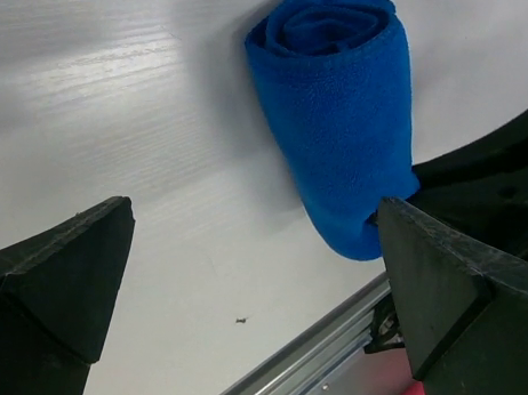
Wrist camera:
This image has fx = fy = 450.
**Question:** Should you shift left or right to be lined up with the blue towel @ (x=328, y=54)?
**Answer:** right

**Question:** Along the approach direction, how far must the gripper still advance to reach the blue towel @ (x=328, y=54) in cm?
**Answer:** approx. 8.4cm

